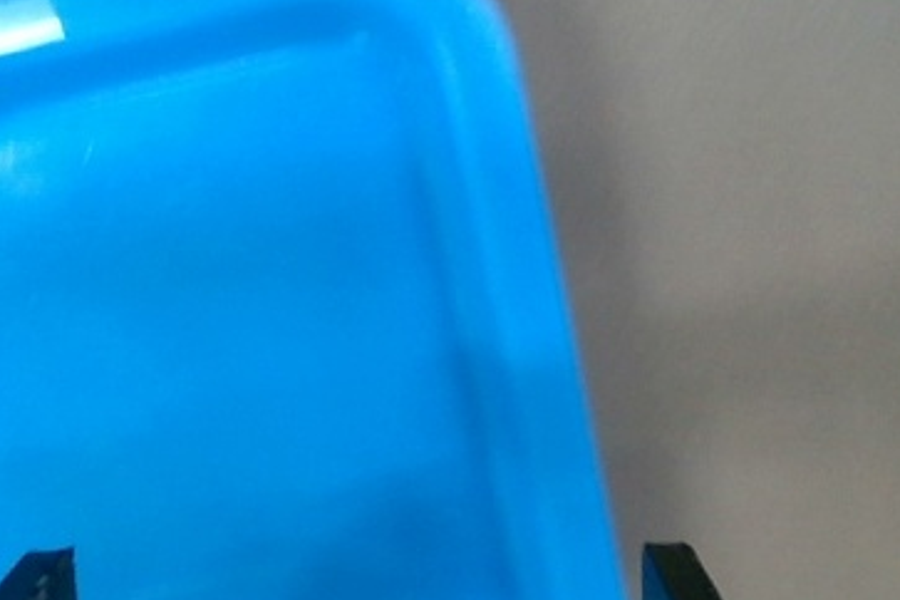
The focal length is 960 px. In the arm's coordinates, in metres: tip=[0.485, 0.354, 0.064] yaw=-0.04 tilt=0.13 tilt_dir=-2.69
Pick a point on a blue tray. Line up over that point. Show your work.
Blue tray: at (150, 266)
Spot straight below the gripper: (406, 416)
Error right in the image ~ -0.060 m
Error up in the image ~ 0.036 m
Image right, in the arm's axes = (cos(yaw), sin(yaw)) = (cos(-0.04), sin(-0.04)) = (0.999, -0.040)
Image up, in the arm's axes = (-sin(yaw), cos(yaw)) = (0.040, 0.999)
Move = error right * image right + error up * image up = -0.060 * (0.999, -0.040) + 0.036 * (0.040, 0.999) = (-0.059, 0.038) m
Target = tip + move = (0.485, 0.354) + (-0.059, 0.038) = (0.426, 0.392) m
Distance to move = sqrt((-0.059)**2 + 0.038**2) = 0.070 m
Lined up to begin with (within 0.02 m)? 0.070 >= 0.02, so no
